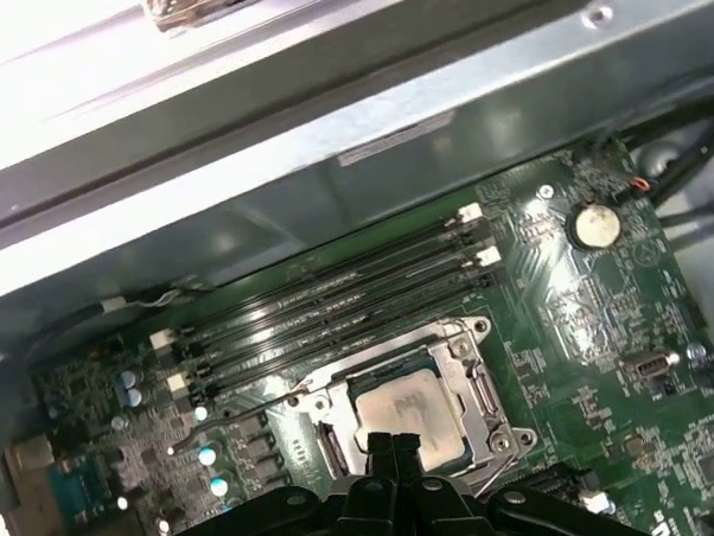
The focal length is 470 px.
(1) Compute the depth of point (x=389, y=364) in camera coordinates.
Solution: roughly 22cm
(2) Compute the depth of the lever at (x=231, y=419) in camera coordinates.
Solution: roughly 22cm
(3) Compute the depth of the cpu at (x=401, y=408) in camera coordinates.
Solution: roughly 21cm
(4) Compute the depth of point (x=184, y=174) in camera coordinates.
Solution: roughly 7cm
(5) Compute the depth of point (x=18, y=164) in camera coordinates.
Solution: roughly 7cm
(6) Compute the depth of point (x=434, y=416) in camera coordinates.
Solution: roughly 21cm
